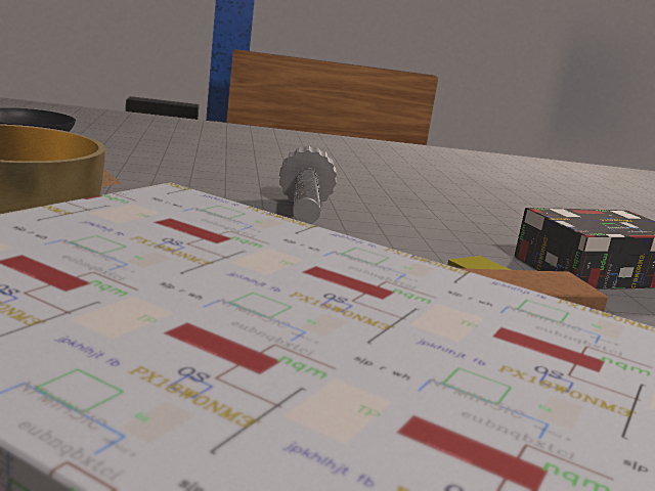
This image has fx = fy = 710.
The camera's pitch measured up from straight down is 72°.
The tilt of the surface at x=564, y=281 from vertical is 90°.
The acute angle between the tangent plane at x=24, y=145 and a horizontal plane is 87°.
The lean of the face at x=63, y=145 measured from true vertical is 2°.
